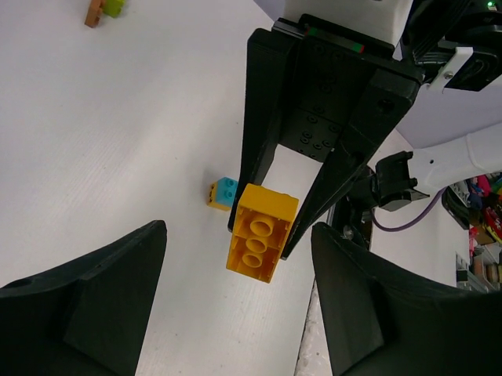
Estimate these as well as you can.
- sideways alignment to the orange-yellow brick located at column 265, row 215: Right 1.5 centimeters
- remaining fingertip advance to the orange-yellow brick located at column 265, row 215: 1.7 centimeters
